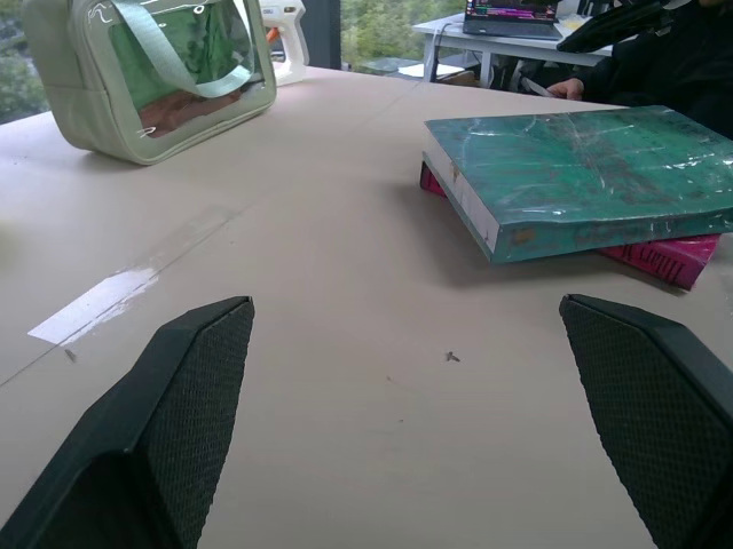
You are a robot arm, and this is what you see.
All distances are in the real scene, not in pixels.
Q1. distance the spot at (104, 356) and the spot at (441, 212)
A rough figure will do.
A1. Straight line: 9 in.

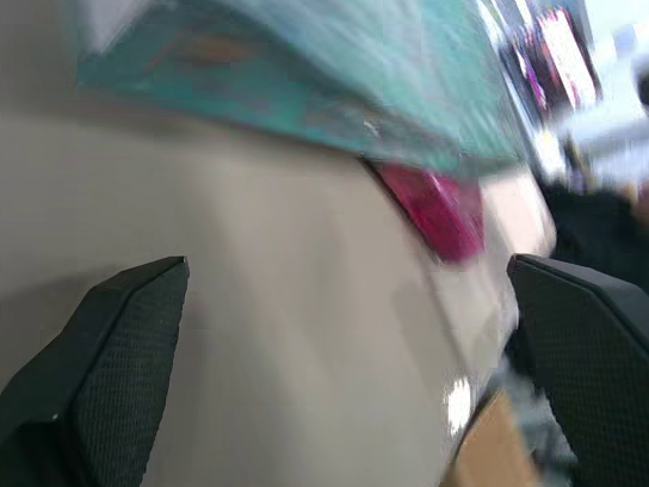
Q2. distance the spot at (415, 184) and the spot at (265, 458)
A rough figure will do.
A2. Straight line: 6 in.

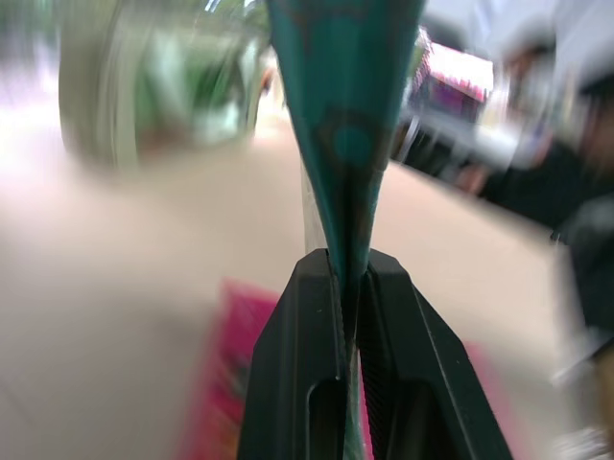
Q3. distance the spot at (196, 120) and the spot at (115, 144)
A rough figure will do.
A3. Straight line: 4 in.

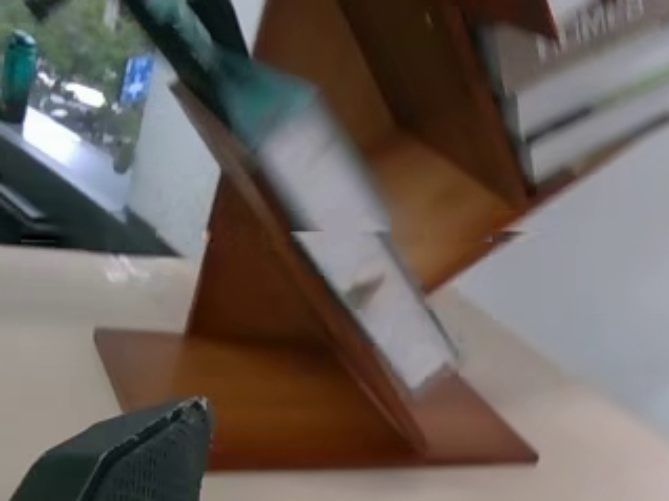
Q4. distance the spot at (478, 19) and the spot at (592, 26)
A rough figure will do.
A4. Straight line: 2 in.

